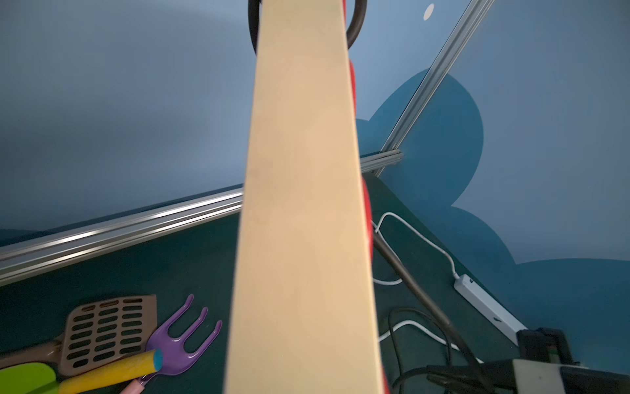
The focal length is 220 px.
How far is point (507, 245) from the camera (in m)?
0.574
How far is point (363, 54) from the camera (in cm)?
40.2
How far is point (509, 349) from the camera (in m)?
0.506
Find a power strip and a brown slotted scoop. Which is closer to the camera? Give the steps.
Power strip: pixel (508, 324), depth ≈ 51.3 cm
Brown slotted scoop: pixel (110, 327), depth ≈ 29.3 cm
Compare the depths: 29.3 < 51.3
Answer: brown slotted scoop
